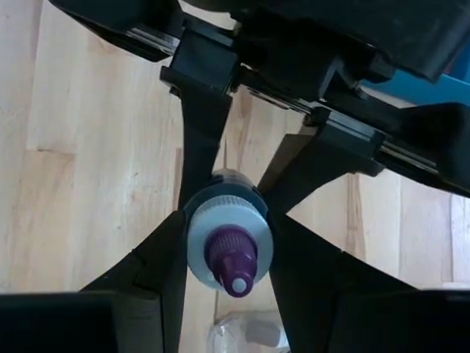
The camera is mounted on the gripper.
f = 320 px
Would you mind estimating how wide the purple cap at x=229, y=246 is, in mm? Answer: 14mm
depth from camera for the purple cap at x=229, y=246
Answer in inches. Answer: 3.4in
